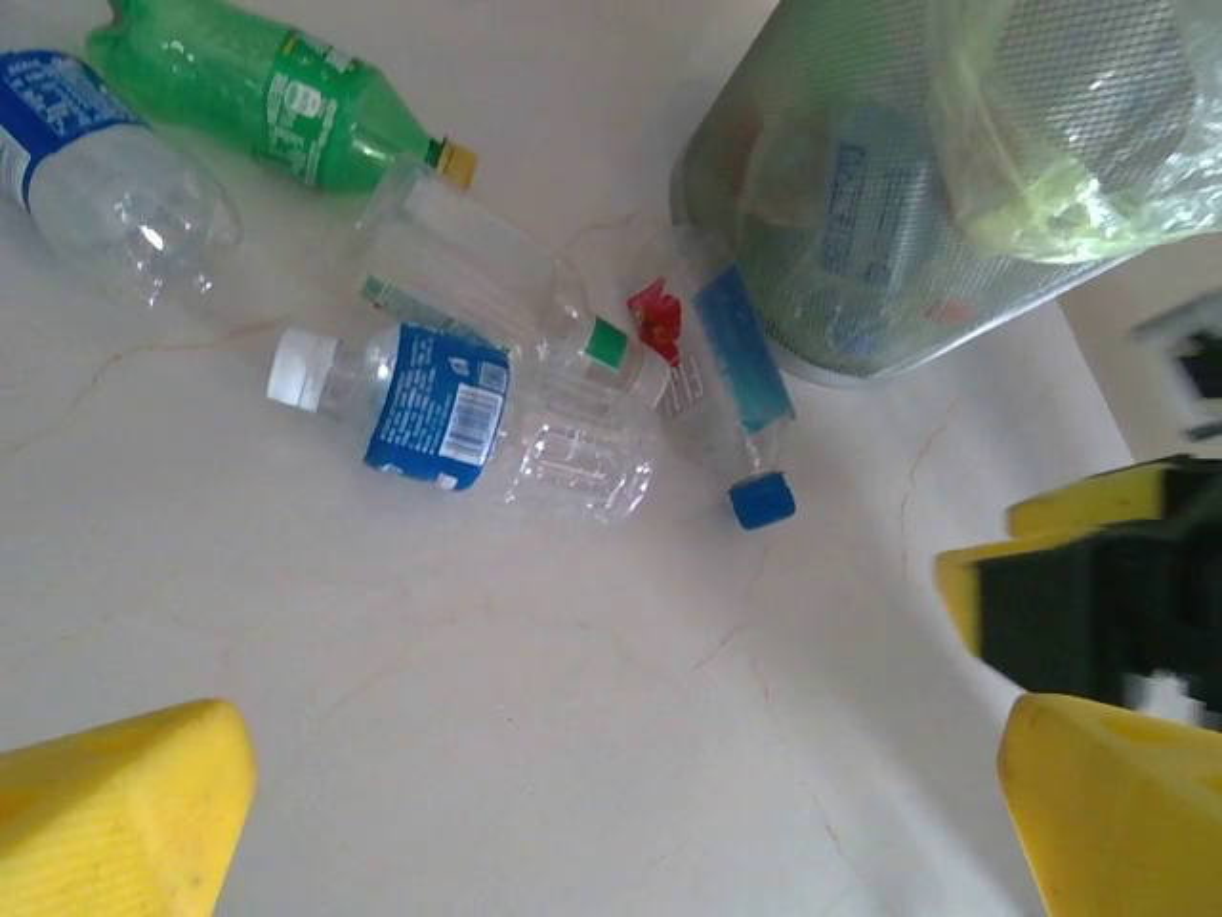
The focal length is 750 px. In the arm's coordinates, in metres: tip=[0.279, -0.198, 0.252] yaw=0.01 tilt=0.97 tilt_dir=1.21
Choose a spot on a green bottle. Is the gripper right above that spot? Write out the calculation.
Green bottle: at (270, 86)
Where the gripper would land: (339, 780)
Offset right in the image ~ -0.073 m
Offset up in the image ~ 0.267 m
Image right, in the arm's axes = (cos(yaw), sin(yaw)) = (cos(0.01), sin(0.01)) = (1.000, 0.010)
Image up, in the arm's axes = (-sin(yaw), cos(yaw)) = (-0.010, 1.000)
Move = offset right * image right + offset up * image up = -0.073 * (1.000, 0.010) + 0.267 * (-0.010, 1.000) = (-0.076, 0.266) m
New position = tip + move = (0.279, -0.198) + (-0.076, 0.266) = (0.203, 0.068) m
Length of the move = sqrt((-0.076)**2 + 0.266**2) = 0.277 m
Lined up (within 0.02 m)? 0.277 >= 0.02, so no
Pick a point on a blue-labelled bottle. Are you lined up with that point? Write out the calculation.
Blue-labelled bottle: at (459, 411)
Where the gripper would land: (339, 780)
Offset right in the image ~ 0.018 m
Offset up in the image ~ 0.132 m
Image right, in the arm's axes = (cos(yaw), sin(yaw)) = (cos(0.01), sin(0.01)) = (1.000, 0.010)
Image up, in the arm's axes = (-sin(yaw), cos(yaw)) = (-0.010, 1.000)
Move = offset right * image right + offset up * image up = 0.018 * (1.000, 0.010) + 0.132 * (-0.010, 1.000) = (0.017, 0.132) m
New position = tip + move = (0.279, -0.198) + (0.017, 0.132) = (0.296, -0.066) m
Length of the move = sqrt(0.017**2 + 0.132**2) = 0.133 m
Lined up (within 0.02 m)? 0.133 >= 0.02, so no
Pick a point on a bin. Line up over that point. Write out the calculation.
Bin: at (900, 306)
Where the gripper would land: (339, 780)
Offset right in the image ~ 0.241 m
Offset up in the image ~ 0.230 m
Image right, in the arm's axes = (cos(yaw), sin(yaw)) = (cos(0.01), sin(0.01)) = (1.000, 0.010)
Image up, in the arm's axes = (-sin(yaw), cos(yaw)) = (-0.010, 1.000)
Move = offset right * image right + offset up * image up = 0.241 * (1.000, 0.010) + 0.230 * (-0.010, 1.000) = (0.239, 0.232) m
New position = tip + move = (0.279, -0.198) + (0.239, 0.232) = (0.518, 0.034) m
Length of the move = sqrt(0.239**2 + 0.232**2) = 0.333 m
Lined up already (within 0.02 m)? 0.333 >= 0.02, so no
